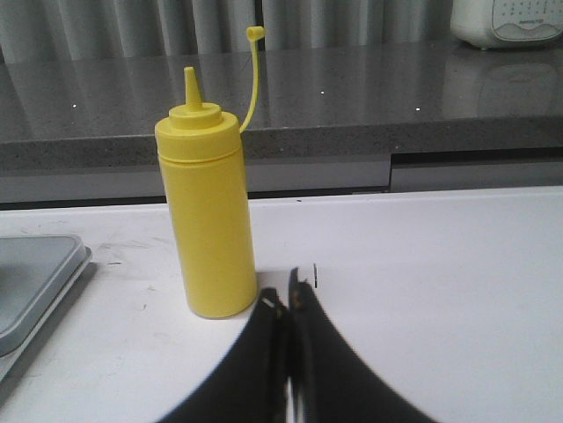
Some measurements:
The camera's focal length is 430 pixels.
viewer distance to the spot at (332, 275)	419mm
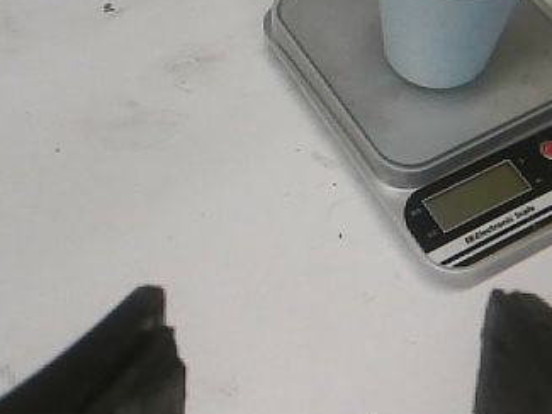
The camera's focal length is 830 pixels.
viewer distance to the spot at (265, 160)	457mm
